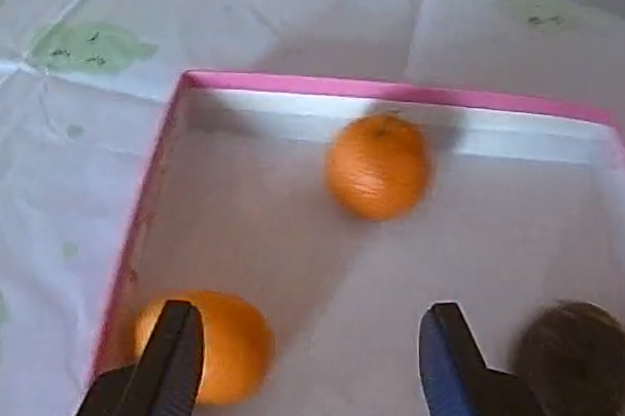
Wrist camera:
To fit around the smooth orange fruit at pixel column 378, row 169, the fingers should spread 39 mm.
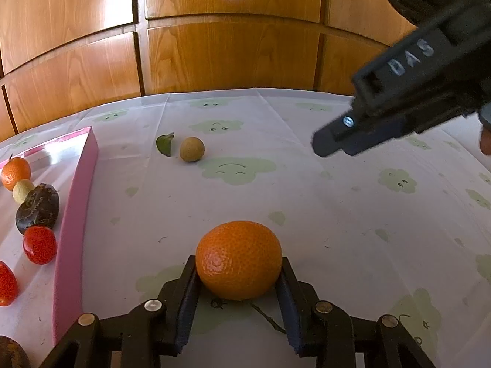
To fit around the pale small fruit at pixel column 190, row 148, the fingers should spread 24 mm.
